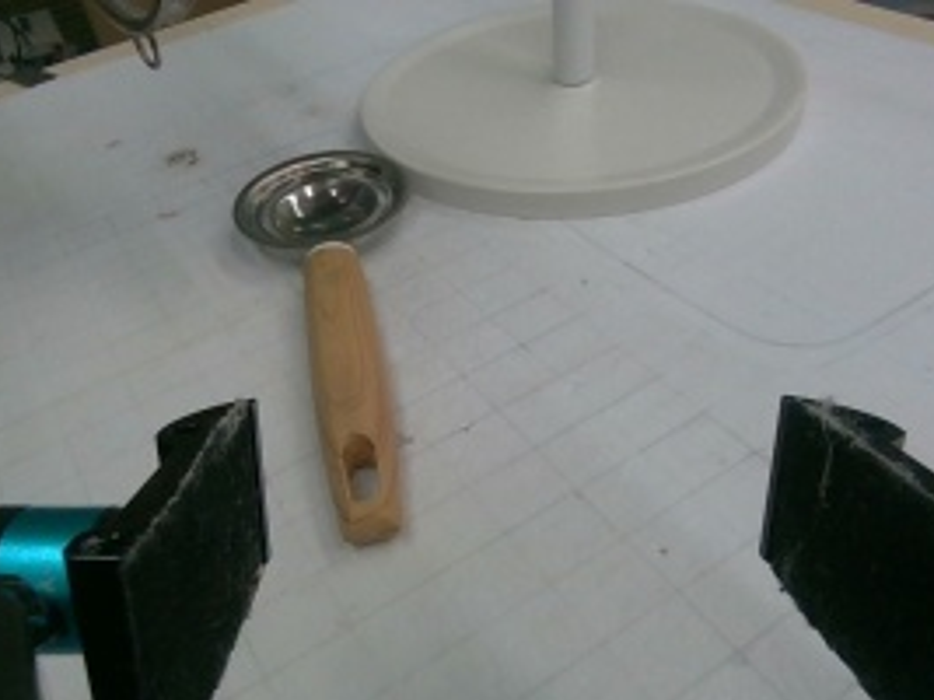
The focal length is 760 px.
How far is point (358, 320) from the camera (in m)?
0.247
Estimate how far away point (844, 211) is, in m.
0.283
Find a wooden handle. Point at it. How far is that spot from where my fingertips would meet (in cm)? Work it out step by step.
Where the fingertips would meet: at (497, 462), depth ≈ 11.2 cm
Wooden handle: at (351, 393), depth ≈ 22.4 cm
Forward = object depth - fingertip depth = 22.4 - 11.2 = 11.2 cm
Right of the fingertips ≈ -3.4 cm
Down from the fingertips ≈ -1.4 cm
Total distance = √(forward² + right² + down²) = √(11.2² + (-3.4)² + (-1.4)²) = 11.8 cm
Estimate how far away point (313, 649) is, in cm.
18.7
